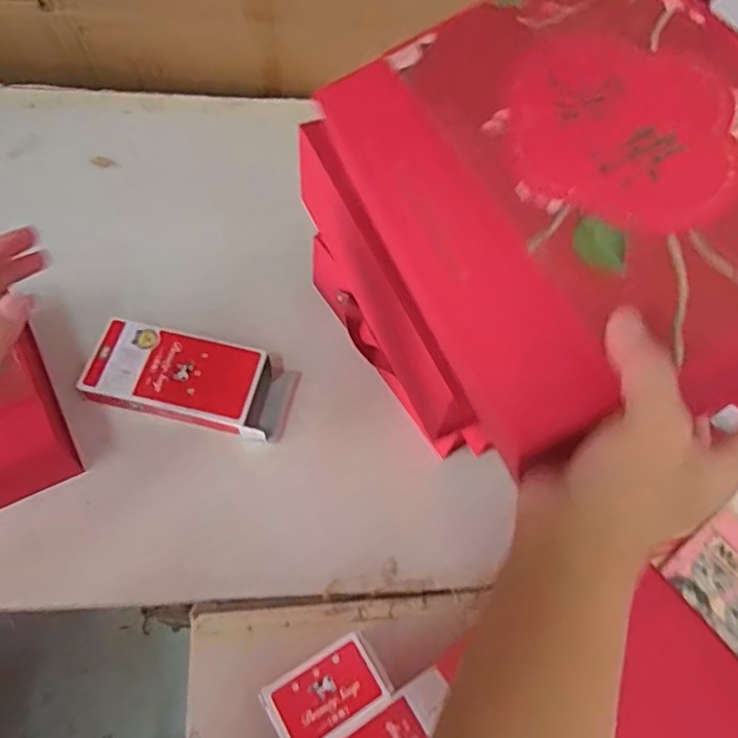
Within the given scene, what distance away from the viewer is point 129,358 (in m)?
0.645

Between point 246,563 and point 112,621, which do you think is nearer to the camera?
point 246,563

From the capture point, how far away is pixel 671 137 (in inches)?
11.92

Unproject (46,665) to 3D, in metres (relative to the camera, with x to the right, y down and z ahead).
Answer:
(-0.604, 0.556, 1.152)

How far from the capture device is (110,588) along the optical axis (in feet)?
1.808

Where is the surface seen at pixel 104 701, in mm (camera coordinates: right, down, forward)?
(-492, 617, 1141)

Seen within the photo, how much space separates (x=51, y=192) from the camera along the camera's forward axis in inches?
30.87

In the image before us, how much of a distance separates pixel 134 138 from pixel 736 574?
85.1 centimetres

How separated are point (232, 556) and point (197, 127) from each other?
0.566m

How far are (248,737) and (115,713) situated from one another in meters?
0.784

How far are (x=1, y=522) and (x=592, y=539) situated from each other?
1.843ft

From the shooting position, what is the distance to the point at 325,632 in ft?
1.842

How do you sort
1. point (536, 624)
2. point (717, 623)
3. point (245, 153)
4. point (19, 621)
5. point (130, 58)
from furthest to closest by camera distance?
point (19, 621)
point (130, 58)
point (245, 153)
point (717, 623)
point (536, 624)

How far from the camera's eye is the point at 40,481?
0.586m

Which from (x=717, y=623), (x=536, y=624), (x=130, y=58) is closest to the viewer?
(x=536, y=624)

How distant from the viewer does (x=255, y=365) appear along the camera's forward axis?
2.117 ft

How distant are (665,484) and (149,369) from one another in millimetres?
531

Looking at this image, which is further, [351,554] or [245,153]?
[245,153]

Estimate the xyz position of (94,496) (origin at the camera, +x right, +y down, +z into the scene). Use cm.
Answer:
(-26.5, 12.3, 59.3)

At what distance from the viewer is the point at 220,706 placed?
0.528 m

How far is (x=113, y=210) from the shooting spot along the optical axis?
0.779m

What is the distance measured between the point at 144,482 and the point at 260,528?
12.4 centimetres

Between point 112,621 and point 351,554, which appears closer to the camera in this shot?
point 351,554
